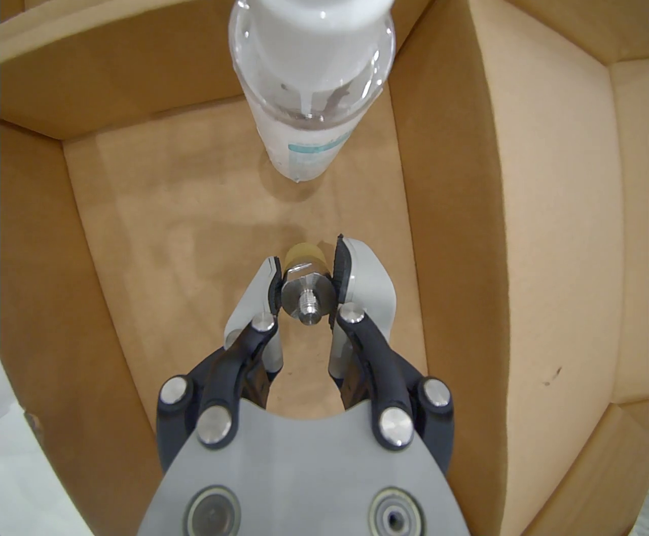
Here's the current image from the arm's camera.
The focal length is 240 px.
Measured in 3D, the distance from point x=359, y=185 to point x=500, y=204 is 3.2 in.
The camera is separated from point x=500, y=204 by 3.8 in.
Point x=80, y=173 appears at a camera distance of 5.5 in.
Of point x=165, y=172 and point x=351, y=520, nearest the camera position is point x=351, y=520.
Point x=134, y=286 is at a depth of 6.0 in.
